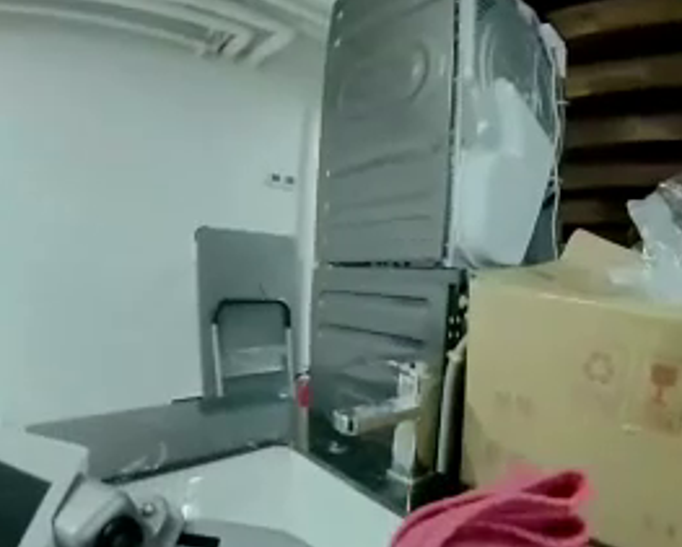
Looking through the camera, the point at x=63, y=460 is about 11 centimetres away.
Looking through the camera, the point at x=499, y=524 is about 9 centimetres away.
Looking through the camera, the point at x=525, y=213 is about 90 centimetres away.
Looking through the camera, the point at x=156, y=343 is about 216 centimetres away.
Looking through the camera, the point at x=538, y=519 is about 9 centimetres away.
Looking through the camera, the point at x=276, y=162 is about 269 centimetres away.
